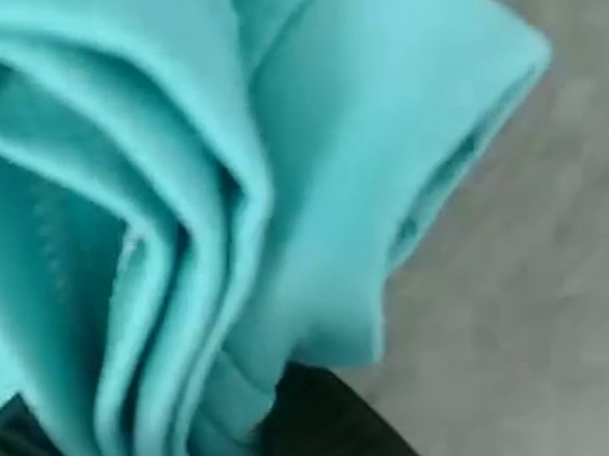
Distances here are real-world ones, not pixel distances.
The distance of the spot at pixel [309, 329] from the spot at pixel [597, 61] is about 0.077 metres.
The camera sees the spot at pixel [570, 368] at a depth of 0.173 metres.
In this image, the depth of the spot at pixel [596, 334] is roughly 0.171 metres.
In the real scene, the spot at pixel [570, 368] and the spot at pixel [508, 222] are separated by 0.039 metres, point to point.
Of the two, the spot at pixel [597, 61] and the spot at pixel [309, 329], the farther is the spot at pixel [597, 61].
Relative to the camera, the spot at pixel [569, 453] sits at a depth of 0.182 metres.
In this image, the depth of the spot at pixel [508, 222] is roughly 0.158 metres.
